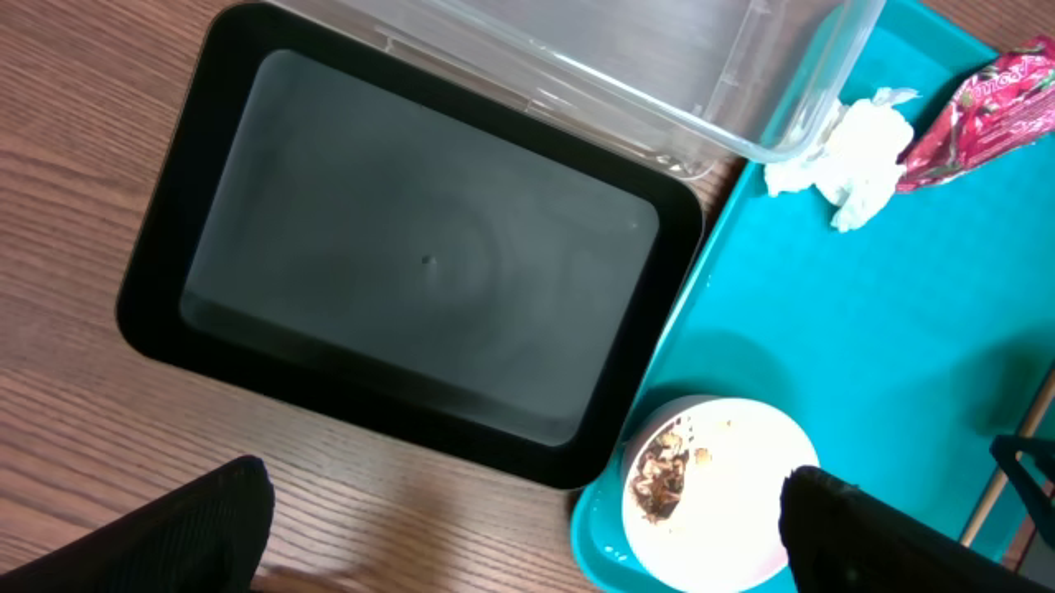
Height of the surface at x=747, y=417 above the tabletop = 22 millimeters
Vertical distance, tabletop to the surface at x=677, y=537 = 23 millimeters
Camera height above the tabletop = 324 millimeters
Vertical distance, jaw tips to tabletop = 234 millimeters
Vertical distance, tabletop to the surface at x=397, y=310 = 0 millimeters
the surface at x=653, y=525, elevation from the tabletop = 27 millimeters
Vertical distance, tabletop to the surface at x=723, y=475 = 18 millimeters
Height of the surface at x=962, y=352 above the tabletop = 0 millimeters
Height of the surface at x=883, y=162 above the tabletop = 34 millimeters
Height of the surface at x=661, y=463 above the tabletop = 24 millimeters
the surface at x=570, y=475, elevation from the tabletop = 22 millimeters
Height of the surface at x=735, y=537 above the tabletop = 22 millimeters
